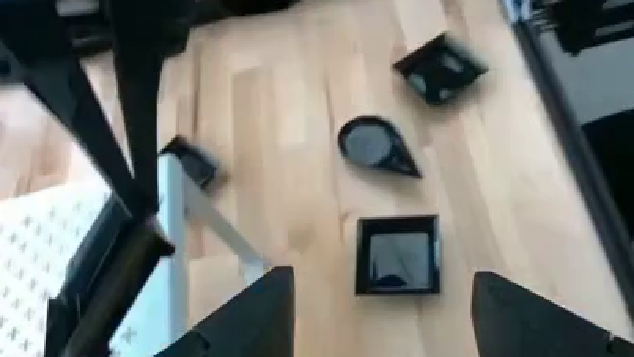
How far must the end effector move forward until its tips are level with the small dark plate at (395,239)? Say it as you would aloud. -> Twenty-seven centimetres
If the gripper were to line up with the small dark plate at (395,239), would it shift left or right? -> Right
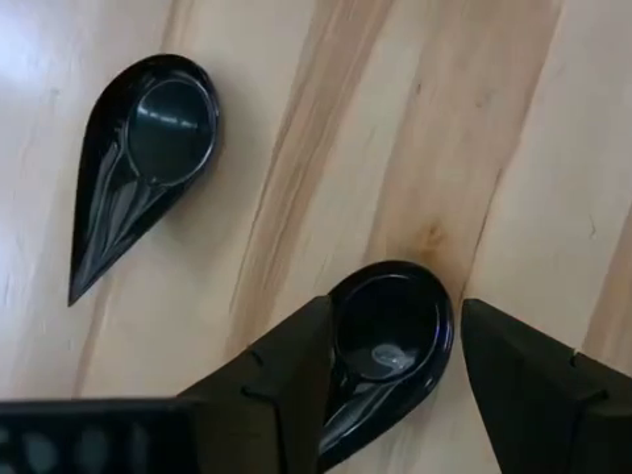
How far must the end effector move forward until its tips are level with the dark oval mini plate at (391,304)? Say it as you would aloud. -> Four centimetres
